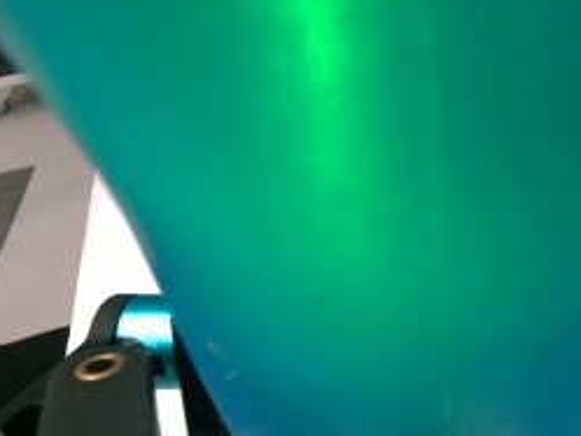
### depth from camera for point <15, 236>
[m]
1.417 m

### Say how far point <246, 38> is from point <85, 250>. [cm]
23.0 cm

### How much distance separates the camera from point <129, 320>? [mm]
86 mm

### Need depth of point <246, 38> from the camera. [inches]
1.5 in

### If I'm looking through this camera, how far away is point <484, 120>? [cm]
3.7 cm

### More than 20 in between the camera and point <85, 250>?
no

